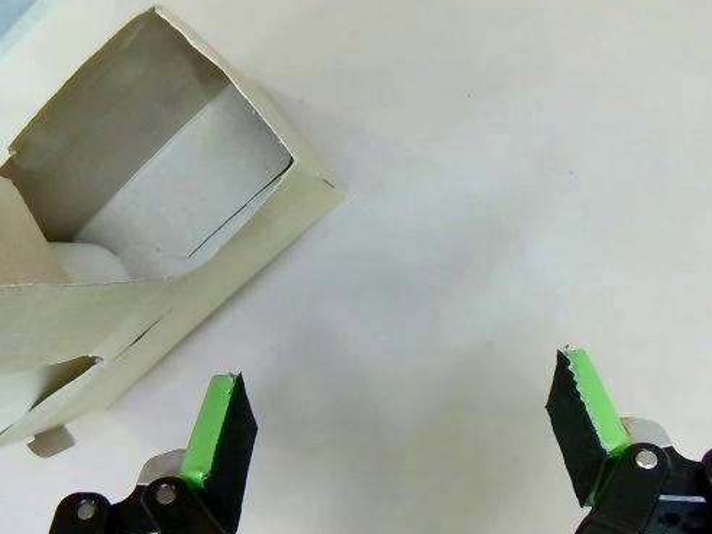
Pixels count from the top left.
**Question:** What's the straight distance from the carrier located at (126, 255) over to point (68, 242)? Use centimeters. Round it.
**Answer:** 4 centimeters

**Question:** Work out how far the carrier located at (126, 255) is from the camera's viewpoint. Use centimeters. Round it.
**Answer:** 26 centimeters

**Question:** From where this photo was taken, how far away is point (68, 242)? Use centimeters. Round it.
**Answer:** 27 centimeters

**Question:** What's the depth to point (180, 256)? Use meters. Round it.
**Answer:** 0.26 meters

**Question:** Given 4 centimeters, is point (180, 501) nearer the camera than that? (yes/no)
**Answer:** no

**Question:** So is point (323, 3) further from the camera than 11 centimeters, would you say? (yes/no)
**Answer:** yes

